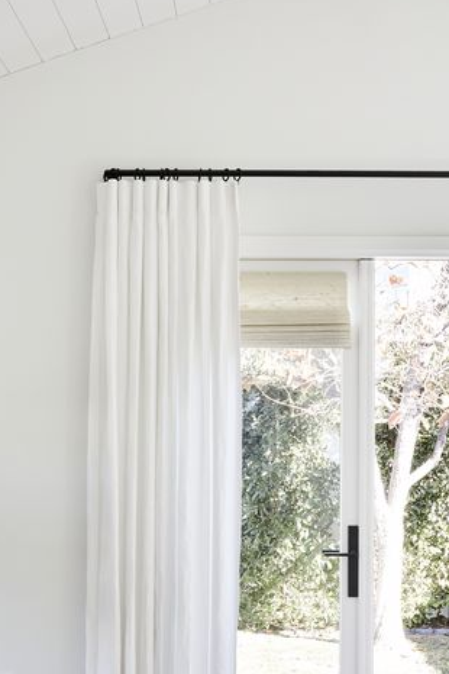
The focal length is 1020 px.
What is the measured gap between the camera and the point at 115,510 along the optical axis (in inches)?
144

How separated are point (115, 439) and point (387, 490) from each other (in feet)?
8.10

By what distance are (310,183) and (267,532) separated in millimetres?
1345

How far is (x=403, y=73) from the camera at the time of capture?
4023mm

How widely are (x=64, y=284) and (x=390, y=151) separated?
1.34 metres

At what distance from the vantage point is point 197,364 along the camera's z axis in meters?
3.78

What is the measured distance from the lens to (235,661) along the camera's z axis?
367 cm

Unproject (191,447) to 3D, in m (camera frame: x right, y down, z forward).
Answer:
(-0.12, 0.41, 3.71)

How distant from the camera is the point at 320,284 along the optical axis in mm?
3947

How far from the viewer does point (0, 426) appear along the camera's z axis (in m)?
3.85

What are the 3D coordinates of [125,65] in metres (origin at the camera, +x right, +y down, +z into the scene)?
(-0.38, -1.02, 4.02)

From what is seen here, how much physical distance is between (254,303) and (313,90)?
33.0 inches

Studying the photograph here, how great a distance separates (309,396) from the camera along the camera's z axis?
394 centimetres

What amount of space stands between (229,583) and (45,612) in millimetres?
714

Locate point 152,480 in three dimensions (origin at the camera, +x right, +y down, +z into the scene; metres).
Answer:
(-0.26, 0.53, 3.70)

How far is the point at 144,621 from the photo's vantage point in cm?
364

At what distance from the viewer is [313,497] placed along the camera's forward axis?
3.91 metres

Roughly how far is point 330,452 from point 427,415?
1.95 meters
